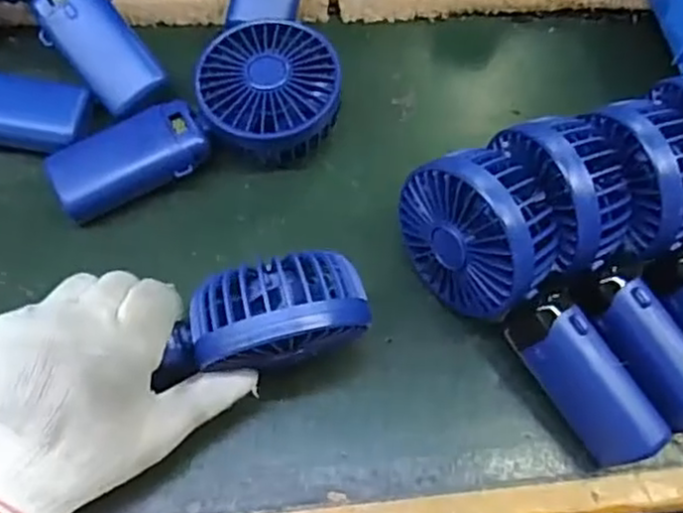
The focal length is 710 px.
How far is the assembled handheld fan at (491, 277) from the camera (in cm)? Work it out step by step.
Edges: (438, 158), (605, 467)
True size ≈ 18.9 cm
Size in pixels = √((605 − 438)² + (467 − 158)²) = 351 px
Distance = focal length × true size / size in pixels = 710 × 18.9 / 351 = 38.2 cm
